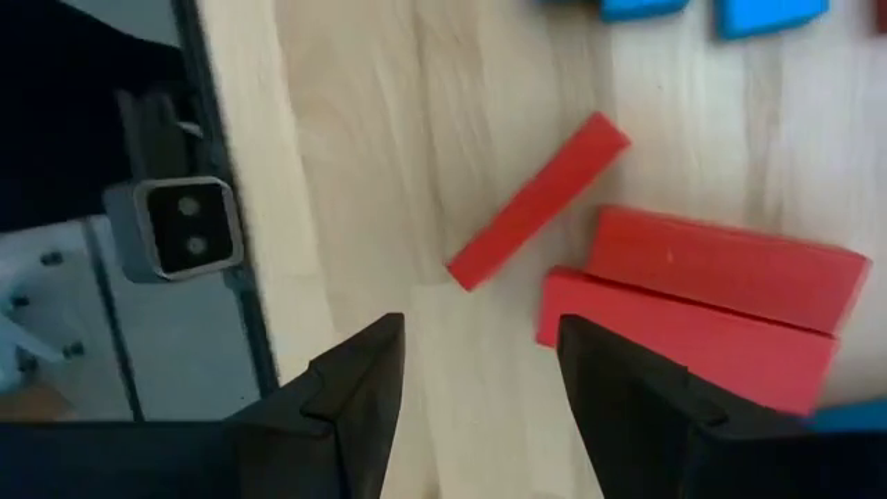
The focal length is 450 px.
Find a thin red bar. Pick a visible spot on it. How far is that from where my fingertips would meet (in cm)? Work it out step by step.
Where the fingertips would meet: at (489, 327), depth ≈ 10.9 cm
Thin red bar: at (538, 204), depth ≈ 15.2 cm
Ahead = object depth - fingertip depth = 15.2 - 10.9 = 4.3 cm
Right of the fingertips ≈ 2.1 cm
Down from the fingertips ≈ -3.4 cm
Distance = √(ahead² + right² + down²) = √(4.3² + 2.1² + (-3.4)²) = 5.9 cm
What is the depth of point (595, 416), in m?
0.087
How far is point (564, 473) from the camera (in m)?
0.193
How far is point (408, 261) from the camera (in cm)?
20.2
